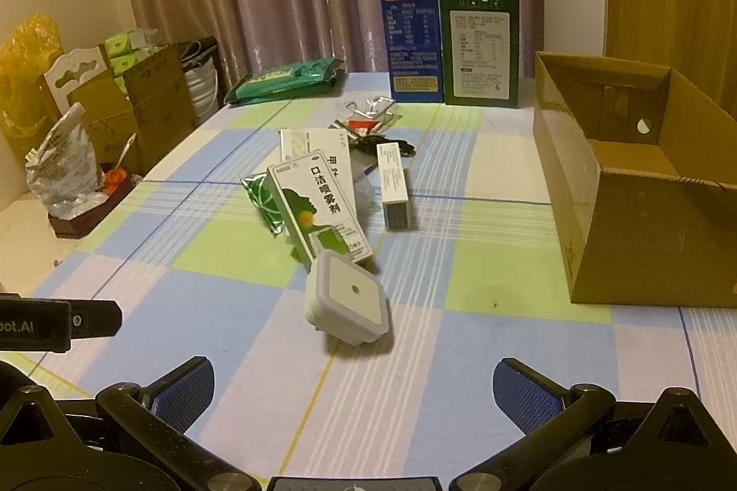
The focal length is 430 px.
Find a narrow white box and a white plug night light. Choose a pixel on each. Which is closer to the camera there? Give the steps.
Narrow white box: pixel (394, 187), depth ≈ 43.9 cm
White plug night light: pixel (347, 301), depth ≈ 31.0 cm
Compare the depths: 31.0 < 43.9
Closer to the camera: white plug night light
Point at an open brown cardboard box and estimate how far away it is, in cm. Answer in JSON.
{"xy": [652, 201], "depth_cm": 25.1}
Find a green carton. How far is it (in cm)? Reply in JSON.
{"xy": [481, 42], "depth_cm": 58.9}
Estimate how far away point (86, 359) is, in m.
0.348
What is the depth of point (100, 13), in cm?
158.3
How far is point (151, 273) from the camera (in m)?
0.442
